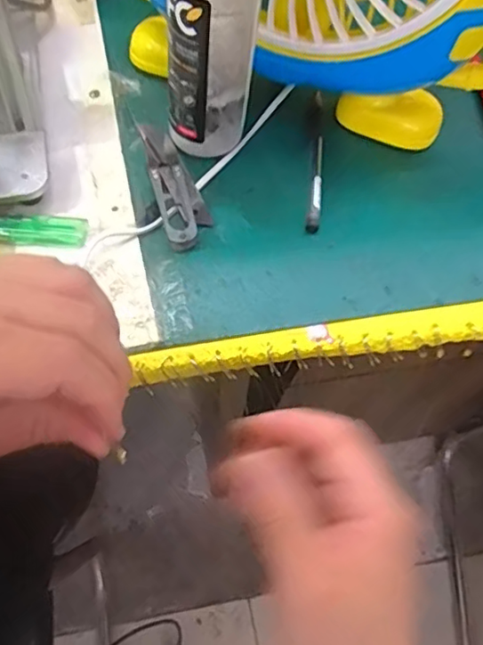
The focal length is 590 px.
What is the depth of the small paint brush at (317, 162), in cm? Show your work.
Edge pixels: (318, 91), (312, 234)
Real size parallel to the image plane ≈ 9.8 cm
Size in pixels = √((318 - 312)² + (234 - 91)²) = 143 px
Depth = focal length × real size / size in pixels = 590 × 9.8 / 143 = 40.4 cm
